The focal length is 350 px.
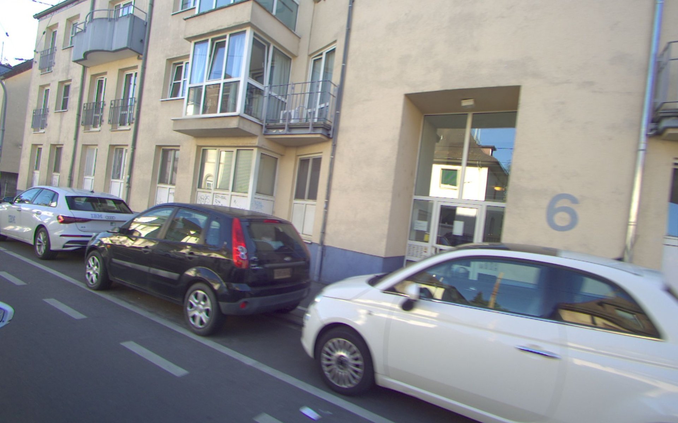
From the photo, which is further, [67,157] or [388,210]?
[67,157]

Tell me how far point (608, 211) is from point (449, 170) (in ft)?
22.6

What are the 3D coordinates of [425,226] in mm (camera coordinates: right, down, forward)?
(1946, 124, 8001)

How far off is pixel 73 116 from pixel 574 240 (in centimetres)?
1786

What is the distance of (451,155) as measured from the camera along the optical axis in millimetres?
11999

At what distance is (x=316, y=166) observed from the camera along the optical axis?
889 cm

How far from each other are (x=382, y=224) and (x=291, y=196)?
3.43 m

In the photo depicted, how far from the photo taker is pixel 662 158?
5339 millimetres

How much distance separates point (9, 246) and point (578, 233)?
11.8m

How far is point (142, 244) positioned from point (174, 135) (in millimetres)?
7050

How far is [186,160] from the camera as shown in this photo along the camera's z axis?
10348mm

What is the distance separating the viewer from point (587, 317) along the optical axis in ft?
10.9

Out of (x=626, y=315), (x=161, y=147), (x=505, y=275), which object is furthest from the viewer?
(x=161, y=147)

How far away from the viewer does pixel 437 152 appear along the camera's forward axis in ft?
31.4

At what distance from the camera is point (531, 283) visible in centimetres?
256

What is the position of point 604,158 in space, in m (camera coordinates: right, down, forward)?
(4.19, -0.96, 5.53)

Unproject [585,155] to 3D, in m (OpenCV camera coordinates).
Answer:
(3.94, -1.02, 5.60)

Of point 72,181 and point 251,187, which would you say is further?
point 72,181

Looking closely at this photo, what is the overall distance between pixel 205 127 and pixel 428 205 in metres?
6.12

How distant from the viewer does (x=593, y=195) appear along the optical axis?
18.2ft

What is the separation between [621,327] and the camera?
3117 mm

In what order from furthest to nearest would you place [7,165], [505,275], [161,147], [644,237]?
[7,165] > [161,147] > [644,237] > [505,275]

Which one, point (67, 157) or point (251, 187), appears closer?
point (251, 187)
